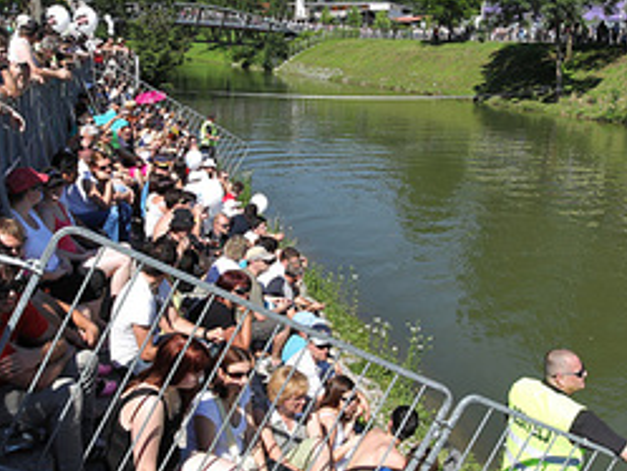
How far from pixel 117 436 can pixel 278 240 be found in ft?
19.5

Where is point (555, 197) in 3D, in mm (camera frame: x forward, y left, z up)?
(21102, -6552, 1034)

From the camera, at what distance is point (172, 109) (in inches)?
999

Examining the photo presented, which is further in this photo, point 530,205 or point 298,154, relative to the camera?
point 298,154

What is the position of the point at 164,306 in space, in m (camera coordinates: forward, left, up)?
(4.91, 0.95, -0.45)

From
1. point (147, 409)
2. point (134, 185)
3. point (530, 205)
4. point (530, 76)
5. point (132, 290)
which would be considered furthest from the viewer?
point (530, 76)

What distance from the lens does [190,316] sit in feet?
21.7

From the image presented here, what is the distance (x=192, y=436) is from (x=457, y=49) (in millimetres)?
57474

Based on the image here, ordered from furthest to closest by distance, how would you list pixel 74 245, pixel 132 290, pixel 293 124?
pixel 293 124 → pixel 74 245 → pixel 132 290

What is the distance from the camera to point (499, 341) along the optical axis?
11.2 m

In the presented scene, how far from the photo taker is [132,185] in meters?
11.2

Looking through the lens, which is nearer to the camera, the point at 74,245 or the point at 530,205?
the point at 74,245

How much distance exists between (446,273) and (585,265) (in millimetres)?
2850

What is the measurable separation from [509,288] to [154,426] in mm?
10610

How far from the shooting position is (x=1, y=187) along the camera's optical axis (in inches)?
243

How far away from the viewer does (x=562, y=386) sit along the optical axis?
491 centimetres

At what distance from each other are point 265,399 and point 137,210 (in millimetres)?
6093

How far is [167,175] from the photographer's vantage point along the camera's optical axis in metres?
11.6

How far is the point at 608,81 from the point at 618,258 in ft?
96.0

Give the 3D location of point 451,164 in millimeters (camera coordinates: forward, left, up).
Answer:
(25670, -4577, 2348)

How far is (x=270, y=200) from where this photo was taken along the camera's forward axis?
19504mm

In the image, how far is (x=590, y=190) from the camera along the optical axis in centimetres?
2229

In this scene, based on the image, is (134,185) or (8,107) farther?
(134,185)
